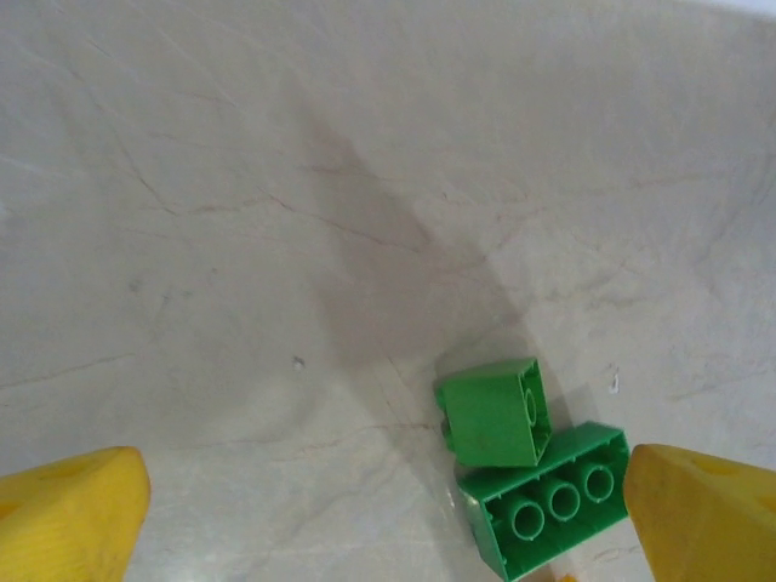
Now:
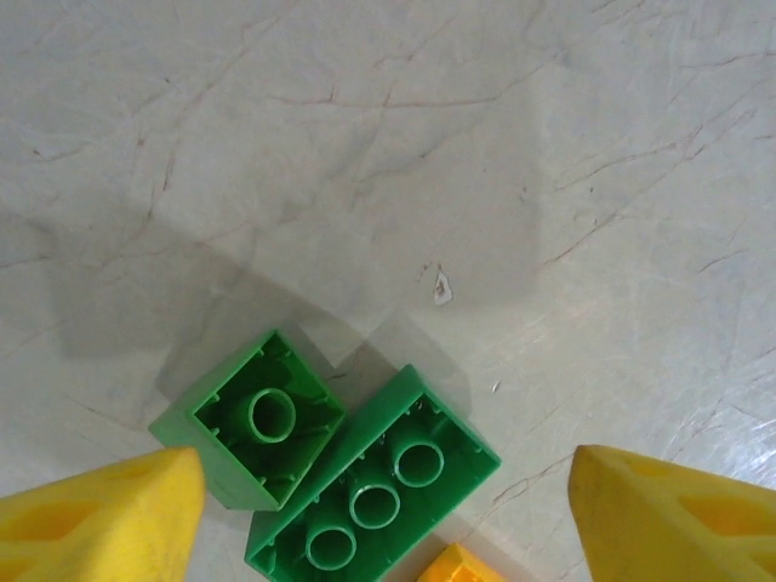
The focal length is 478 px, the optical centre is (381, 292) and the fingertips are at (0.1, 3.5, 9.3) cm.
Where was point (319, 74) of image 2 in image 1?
[597, 233]
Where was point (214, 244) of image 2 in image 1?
[508, 292]
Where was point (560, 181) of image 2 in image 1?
[692, 352]
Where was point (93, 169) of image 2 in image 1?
[467, 217]
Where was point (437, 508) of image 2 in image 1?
[597, 523]
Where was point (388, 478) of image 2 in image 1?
[576, 486]
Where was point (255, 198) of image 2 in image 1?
[541, 278]
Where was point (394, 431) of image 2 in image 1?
[588, 455]
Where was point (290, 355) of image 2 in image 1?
[538, 378]
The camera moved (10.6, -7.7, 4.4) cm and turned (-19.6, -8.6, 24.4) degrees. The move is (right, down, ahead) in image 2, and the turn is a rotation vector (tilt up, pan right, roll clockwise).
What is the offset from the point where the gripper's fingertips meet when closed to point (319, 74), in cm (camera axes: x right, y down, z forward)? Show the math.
In image 1: (597, 233)
Lens distortion: small
Corrected for the turn = (597, 233) rotated by (19.6, 8.6, -24.4) degrees = (635, -86)
Parallax in x = 635 - 319 = 316 px
Pixels from centre = 635 - 381 = 254 px
Depth = (focal length * move right - pixels from centre * move ahead) / parallax = (478 * 10.6 - 254 * 4.4) / 316 = (5066.8 - 1117.6) / 316 = 3949.2 / 316 = 12.5 cm
Right of the camera = (x - centre x) * depth / focal length = (319 - 381) * 12.5 / 478 = -1.6 cm
Down from the camera = (y - centre y) * depth / focal length = (74 - 292) * 12.5 / 478 = -5.7 cm
Offset = (right, down, depth) - fingertips = (-1.6, -5.7, 12.5) - (0.1, 3.5, 9.3) = (-1.7, -9.2, 3.2) cm
Between the fingers? no
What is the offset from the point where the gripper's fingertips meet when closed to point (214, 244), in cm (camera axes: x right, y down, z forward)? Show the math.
In image 1: (508, 292)
Lens distortion: small
Corrected for the turn = (508, 292) rotated by (19.6, 8.6, -24.4) degrees = (551, 43)
Parallax in x = 551 - 214 = 337 px
Pixels from centre = 551 - 381 = 170 px
Depth = (focal length * move right - pixels from centre * move ahead) / parallax = (478 * 10.6 - 170 * 4.4) / 337 = (5066.8 - 748) / 337 = 4318.8 / 337 = 12.8 cm
Right of the camera = (x - centre x) * depth / focal length = (214 - 381) * 12.8 / 478 = -4.5 cm
Down from the camera = (y - centre y) * depth / focal length = (244 - 292) * 12.8 / 478 = -1.3 cm
Offset = (right, down, depth) - fingertips = (-4.5, -1.3, 12.8) - (0.1, 3.5, 9.3) = (-4.6, -4.8, 3.5) cm
Between the fingers? no
